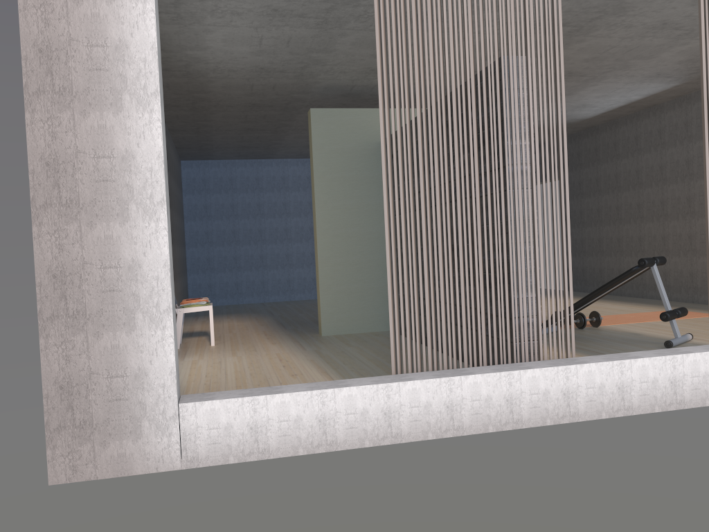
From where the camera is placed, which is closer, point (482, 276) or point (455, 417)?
point (455, 417)

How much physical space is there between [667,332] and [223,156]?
8.14 meters

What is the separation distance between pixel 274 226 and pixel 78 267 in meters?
9.19

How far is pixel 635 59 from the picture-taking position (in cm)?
636

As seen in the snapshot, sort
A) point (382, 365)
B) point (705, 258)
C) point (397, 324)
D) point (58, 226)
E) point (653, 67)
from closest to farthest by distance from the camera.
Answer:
point (58, 226)
point (397, 324)
point (382, 365)
point (653, 67)
point (705, 258)

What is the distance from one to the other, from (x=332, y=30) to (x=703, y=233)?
5.71 m

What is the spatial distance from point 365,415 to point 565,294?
138 cm

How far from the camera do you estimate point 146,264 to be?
283 centimetres

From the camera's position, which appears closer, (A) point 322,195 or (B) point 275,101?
(A) point 322,195

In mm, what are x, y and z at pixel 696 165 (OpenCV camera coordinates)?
(4463, -1313, 8004)

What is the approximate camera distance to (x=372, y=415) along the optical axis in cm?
308

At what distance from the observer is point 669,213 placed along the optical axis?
8530 millimetres

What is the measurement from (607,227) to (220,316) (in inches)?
249

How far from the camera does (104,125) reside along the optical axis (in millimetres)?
2779

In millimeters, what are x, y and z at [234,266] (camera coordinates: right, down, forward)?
(-2301, 7, 11761)

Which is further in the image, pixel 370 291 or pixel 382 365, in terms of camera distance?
pixel 370 291

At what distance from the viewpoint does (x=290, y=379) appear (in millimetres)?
4574

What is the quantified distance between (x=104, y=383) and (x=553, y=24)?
3.07 metres

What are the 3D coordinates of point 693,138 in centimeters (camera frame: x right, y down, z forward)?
(443, -167, 803)

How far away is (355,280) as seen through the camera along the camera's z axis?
6885 millimetres

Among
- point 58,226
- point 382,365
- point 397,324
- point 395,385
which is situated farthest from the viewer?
point 382,365

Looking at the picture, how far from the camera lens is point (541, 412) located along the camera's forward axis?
3277mm

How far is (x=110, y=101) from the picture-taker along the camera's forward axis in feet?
9.13
